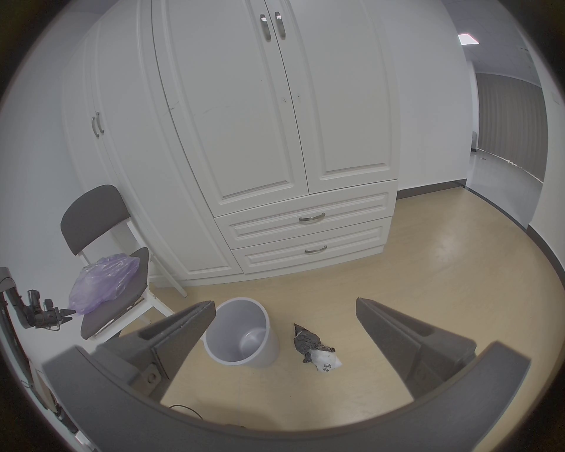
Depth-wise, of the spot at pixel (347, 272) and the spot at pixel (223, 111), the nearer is the spot at pixel (223, 111).
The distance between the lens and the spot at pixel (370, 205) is 598 mm.
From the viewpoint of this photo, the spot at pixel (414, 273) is 619 mm away.
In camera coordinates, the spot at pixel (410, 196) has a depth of 1175 mm.
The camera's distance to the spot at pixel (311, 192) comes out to 565 mm.
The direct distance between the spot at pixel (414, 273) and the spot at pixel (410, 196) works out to 940 mm.
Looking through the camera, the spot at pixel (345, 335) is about 508 mm away.
